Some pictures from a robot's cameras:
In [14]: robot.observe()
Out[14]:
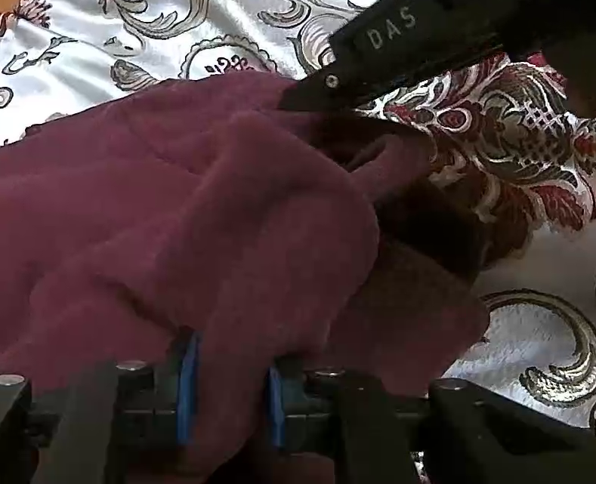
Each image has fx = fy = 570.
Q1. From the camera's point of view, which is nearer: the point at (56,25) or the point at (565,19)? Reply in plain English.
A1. The point at (565,19).

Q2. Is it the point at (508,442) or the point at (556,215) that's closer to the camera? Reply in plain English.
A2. Should be the point at (508,442).

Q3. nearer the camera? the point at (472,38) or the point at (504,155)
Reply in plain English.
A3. Looks like the point at (472,38).

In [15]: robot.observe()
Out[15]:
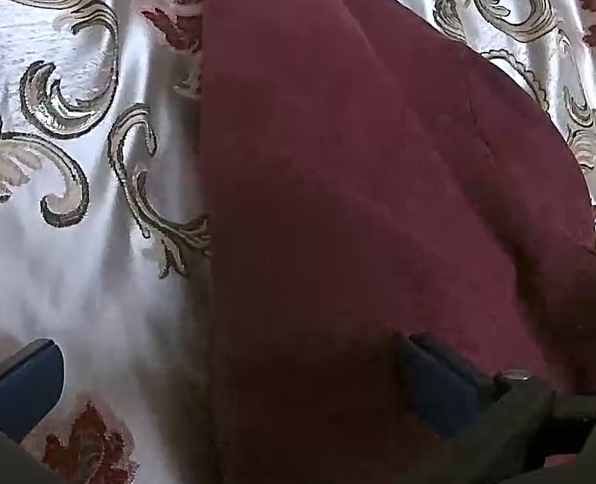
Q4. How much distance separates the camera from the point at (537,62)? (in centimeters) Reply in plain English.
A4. 37.7 cm, roughly.

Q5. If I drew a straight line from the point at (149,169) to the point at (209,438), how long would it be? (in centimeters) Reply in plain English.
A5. Close to 11.3 cm.

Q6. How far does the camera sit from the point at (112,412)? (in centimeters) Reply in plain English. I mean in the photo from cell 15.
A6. 17.1 cm from the camera.

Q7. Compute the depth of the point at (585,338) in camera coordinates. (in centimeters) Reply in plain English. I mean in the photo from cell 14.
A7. Its depth is about 21.2 cm.

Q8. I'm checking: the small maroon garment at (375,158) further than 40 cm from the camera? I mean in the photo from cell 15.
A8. No.

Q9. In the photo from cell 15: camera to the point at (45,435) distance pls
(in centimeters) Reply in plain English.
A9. About 15.5 cm.

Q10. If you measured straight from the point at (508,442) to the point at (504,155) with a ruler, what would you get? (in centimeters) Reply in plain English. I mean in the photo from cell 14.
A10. Around 23.4 cm, point to point.

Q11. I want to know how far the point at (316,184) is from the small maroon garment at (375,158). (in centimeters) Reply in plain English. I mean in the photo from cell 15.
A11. About 3.2 cm apart.

